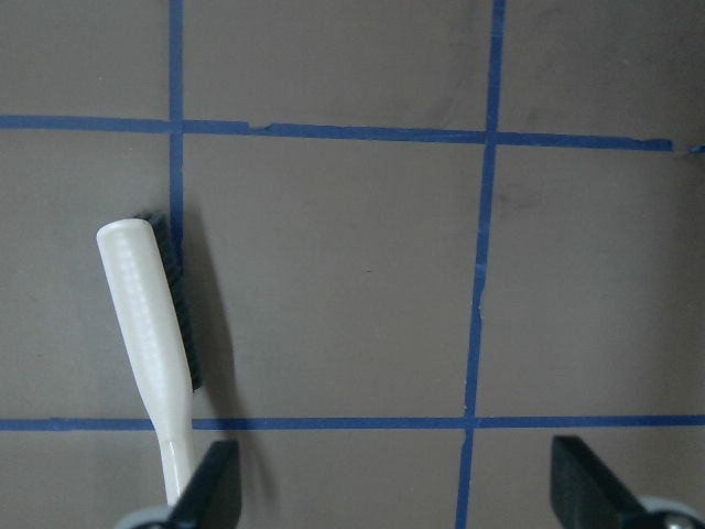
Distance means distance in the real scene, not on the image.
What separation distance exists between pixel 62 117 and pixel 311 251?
21.1 centimetres

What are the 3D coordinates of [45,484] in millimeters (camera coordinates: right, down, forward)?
(-255, 181, 421)

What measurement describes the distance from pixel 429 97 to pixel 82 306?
1.042 ft

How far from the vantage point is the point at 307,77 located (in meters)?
0.39

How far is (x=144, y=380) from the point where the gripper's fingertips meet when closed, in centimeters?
25.2

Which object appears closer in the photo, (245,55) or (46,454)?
(245,55)

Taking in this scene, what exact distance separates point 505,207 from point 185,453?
0.31 m

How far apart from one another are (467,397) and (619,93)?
0.910ft

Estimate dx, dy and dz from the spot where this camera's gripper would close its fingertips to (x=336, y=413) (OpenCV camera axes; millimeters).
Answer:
(-27, 67, 270)

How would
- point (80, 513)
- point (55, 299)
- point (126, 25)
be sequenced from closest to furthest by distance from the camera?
1. point (126, 25)
2. point (55, 299)
3. point (80, 513)

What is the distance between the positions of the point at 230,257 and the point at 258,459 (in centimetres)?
17.2

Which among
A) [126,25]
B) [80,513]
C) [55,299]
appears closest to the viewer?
[126,25]

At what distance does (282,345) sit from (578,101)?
0.31 metres

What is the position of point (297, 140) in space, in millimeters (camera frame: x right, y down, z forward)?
(-43, -97, 396)

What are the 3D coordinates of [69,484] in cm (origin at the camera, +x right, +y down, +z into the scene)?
(-23.5, 18.1, 42.2)

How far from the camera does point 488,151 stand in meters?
0.41

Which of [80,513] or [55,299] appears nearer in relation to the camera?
[55,299]

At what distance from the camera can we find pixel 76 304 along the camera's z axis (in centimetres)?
40.1

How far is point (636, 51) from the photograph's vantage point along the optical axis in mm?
404

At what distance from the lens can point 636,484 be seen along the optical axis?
461mm

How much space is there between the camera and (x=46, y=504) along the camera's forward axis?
1.388 ft

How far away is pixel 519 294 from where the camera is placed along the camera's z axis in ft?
1.40

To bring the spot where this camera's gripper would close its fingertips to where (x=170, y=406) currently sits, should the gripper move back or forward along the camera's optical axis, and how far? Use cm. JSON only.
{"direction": "forward", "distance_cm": 20.0}

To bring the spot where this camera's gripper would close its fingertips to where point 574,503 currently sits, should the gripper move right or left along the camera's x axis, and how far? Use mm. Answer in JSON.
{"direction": "right", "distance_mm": 44}

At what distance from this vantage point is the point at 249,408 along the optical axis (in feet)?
1.39

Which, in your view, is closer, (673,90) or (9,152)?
(9,152)

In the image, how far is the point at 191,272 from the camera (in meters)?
0.41
